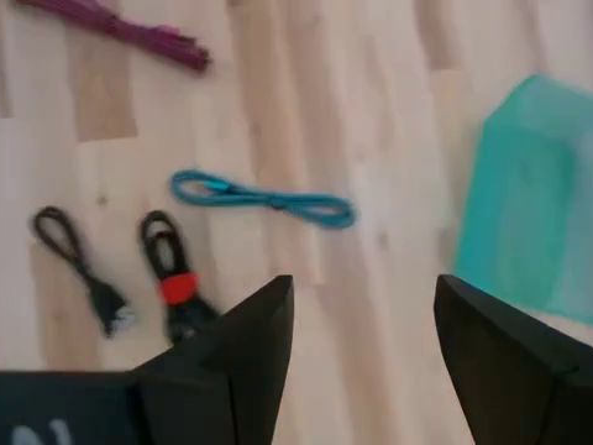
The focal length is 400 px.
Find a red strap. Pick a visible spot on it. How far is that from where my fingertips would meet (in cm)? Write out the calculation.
Where the fingertips would meet: pixel (366, 293), depth ~ 10.9 cm
Red strap: pixel (178, 286), depth ~ 29.2 cm
Ahead = object depth - fingertip depth = 29.2 - 10.9 = 18.3 cm
Right of the fingertips ~ -12.0 cm
Down from the fingertips ~ 2.6 cm
Total distance = sqrt(ahead**2 + right**2 + down**2) = sqrt(18.3**2 + (-12.0)**2 + 2.6**2) = 22.0 cm
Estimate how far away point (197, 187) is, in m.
0.329
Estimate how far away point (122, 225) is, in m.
0.316
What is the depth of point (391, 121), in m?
0.365
